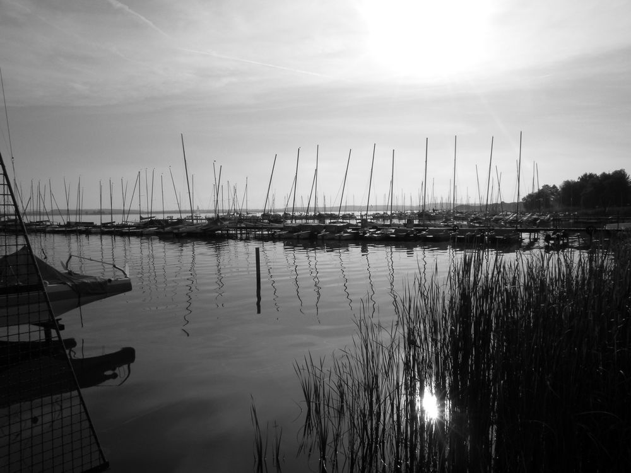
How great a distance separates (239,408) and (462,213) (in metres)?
72.7

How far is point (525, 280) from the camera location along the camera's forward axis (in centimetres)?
648

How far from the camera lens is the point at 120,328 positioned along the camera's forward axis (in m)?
12.2

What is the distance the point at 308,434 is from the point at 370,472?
4.58ft

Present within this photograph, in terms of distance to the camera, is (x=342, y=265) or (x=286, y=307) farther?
(x=342, y=265)

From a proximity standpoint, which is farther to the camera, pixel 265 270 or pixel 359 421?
pixel 265 270

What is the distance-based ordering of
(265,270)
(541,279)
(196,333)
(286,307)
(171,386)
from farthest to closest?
(265,270), (286,307), (196,333), (171,386), (541,279)

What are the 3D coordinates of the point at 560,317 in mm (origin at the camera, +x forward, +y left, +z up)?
(4793, -2617, -865)

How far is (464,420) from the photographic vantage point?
4586 millimetres

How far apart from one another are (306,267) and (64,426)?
1785cm

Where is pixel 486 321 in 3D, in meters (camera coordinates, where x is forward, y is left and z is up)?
(5.33, -2.03, -1.01)

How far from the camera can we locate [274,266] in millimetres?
24844

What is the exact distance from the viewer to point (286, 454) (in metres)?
6.00

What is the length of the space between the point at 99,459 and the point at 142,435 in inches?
34.5

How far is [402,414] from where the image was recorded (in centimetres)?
594

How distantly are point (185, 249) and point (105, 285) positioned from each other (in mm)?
24338

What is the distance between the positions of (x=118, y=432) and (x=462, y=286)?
540cm

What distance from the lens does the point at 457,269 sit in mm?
5871

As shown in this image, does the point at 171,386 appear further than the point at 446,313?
Yes

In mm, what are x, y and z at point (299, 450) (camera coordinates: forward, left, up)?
(6086, 218, -2904)

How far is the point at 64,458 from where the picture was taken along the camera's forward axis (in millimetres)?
5945

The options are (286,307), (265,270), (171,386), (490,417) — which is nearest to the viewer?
(490,417)

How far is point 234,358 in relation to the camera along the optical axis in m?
9.77
